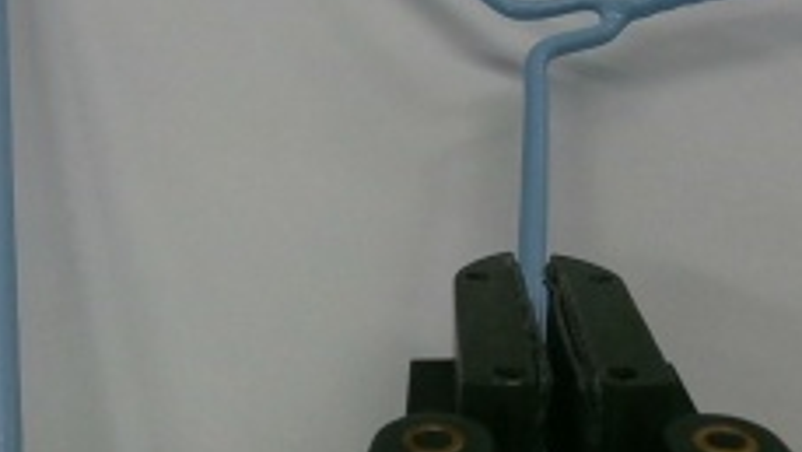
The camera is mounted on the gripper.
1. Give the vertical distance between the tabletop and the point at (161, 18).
about 0 cm
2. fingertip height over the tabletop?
about 2 cm
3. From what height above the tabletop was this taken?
about 12 cm
